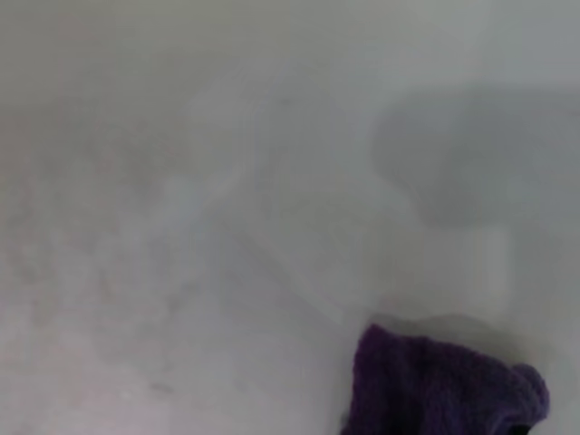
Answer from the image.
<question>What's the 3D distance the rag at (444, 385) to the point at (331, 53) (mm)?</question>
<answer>135 millimeters</answer>
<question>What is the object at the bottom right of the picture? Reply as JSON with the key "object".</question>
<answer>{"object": "purple cloth"}</answer>
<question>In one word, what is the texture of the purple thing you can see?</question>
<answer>Fuzzy</answer>
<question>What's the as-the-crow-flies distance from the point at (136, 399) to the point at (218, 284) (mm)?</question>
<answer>49 millimeters</answer>
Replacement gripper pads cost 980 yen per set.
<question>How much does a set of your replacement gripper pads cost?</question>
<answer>A set of replacement gripper pads costs 980 yen.</answer>
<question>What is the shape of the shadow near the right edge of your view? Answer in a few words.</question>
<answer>A rounded, irregular blob</answer>
